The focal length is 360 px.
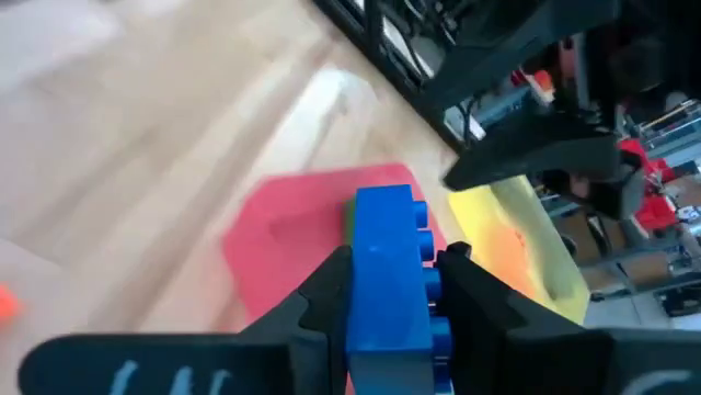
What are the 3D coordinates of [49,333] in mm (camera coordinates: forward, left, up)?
(177, 153, -67)

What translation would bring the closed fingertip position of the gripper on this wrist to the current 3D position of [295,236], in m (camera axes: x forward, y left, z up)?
(0.199, 0.060, -0.014)

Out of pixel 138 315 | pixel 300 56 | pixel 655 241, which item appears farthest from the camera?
pixel 655 241

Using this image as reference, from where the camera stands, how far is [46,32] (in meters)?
0.24

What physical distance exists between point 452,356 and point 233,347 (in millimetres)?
59

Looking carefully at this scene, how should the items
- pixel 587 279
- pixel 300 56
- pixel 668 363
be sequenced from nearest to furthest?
pixel 668 363 < pixel 300 56 < pixel 587 279

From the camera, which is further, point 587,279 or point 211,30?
point 587,279

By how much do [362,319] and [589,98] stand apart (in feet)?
0.54

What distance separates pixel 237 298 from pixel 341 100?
29.9 cm

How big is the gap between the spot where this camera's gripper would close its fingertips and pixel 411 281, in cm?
2.3

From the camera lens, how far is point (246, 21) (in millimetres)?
404

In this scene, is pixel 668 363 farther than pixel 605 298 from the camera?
No

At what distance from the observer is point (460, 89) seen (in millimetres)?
145

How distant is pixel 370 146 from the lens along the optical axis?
457mm

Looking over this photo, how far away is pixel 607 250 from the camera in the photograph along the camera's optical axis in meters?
3.08

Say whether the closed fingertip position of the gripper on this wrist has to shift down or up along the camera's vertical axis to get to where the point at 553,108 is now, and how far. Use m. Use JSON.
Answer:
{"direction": "up", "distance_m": 0.065}

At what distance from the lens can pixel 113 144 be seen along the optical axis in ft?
0.79

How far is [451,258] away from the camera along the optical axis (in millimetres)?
93

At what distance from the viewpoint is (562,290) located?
23.24 inches

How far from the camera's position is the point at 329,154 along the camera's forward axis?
392mm

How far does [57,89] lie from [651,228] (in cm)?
347.9

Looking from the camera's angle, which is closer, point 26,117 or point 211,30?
point 26,117

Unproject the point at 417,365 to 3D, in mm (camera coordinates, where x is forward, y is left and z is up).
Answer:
(76, -14, -36)

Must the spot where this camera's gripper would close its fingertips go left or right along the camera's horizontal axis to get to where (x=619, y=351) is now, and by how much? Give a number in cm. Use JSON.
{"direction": "right", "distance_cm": 1.7}

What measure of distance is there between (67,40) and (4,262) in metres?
0.17

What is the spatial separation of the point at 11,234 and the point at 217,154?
14.0 cm

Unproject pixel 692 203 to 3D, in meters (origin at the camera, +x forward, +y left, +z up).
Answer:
(2.595, -2.526, -0.030)
